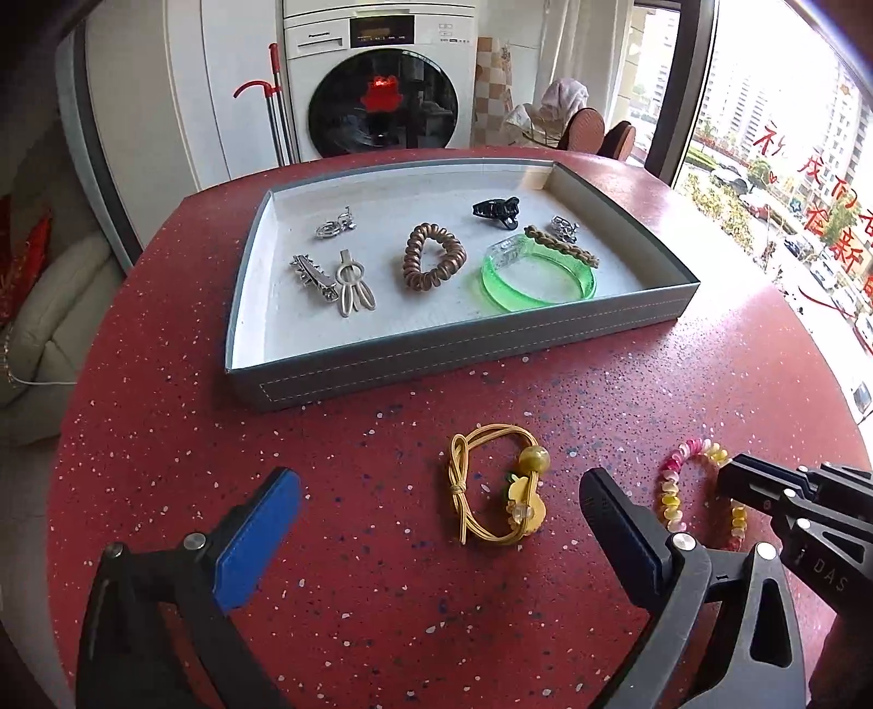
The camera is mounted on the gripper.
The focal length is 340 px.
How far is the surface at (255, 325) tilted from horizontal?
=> 83 degrees
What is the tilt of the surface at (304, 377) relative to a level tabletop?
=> 89 degrees
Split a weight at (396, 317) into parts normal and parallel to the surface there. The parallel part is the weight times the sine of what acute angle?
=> 2 degrees
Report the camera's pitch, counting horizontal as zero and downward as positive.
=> 51 degrees
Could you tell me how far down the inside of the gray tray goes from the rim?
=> 32 millimeters
